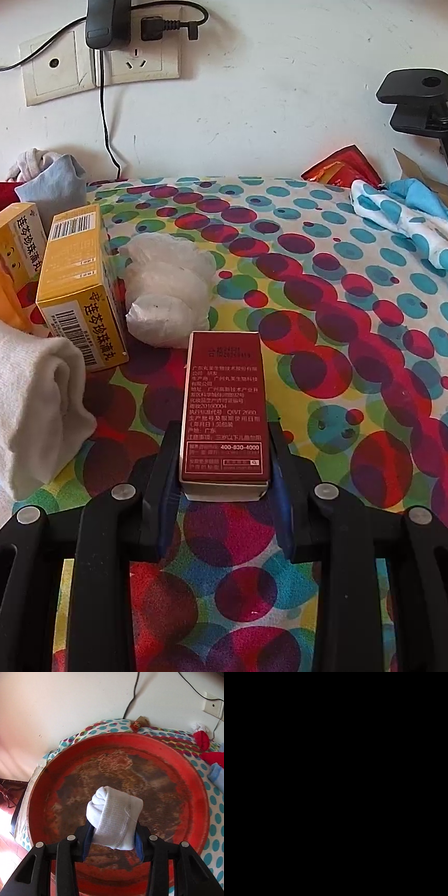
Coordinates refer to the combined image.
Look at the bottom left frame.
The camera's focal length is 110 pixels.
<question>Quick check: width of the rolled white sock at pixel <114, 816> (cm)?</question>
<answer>about 4.7 cm</answer>
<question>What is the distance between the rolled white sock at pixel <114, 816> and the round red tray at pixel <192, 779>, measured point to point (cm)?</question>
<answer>about 17.8 cm</answer>
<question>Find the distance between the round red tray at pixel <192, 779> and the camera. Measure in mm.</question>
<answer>about 169 mm</answer>
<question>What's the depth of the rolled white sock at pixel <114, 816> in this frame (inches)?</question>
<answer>about 3.5 in</answer>
